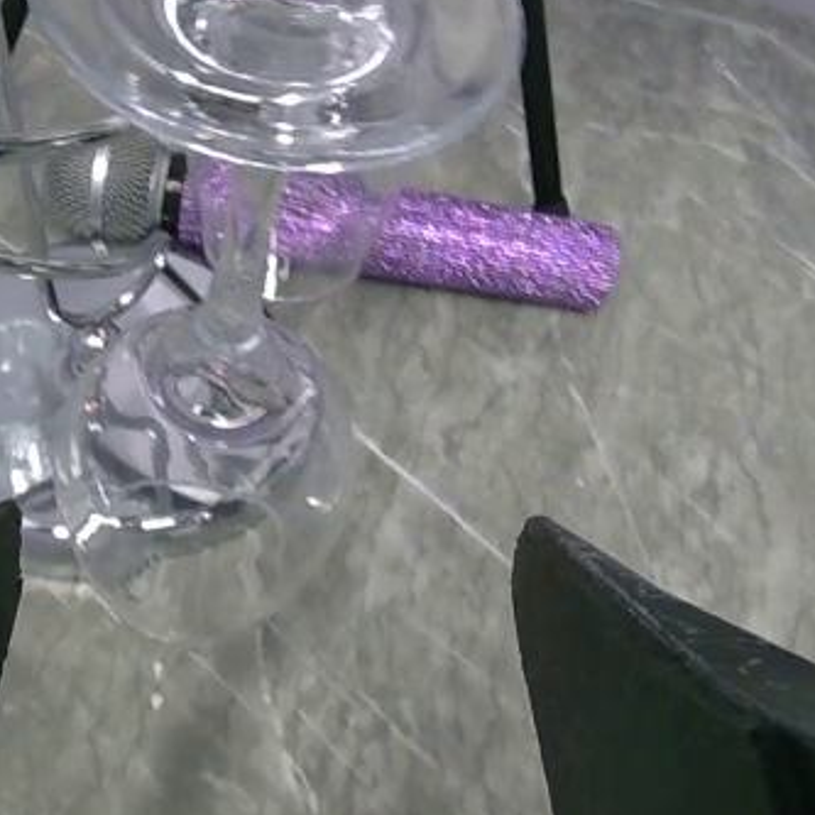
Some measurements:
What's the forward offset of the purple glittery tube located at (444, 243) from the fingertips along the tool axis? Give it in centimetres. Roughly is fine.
~23cm
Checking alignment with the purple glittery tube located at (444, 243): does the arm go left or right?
Right
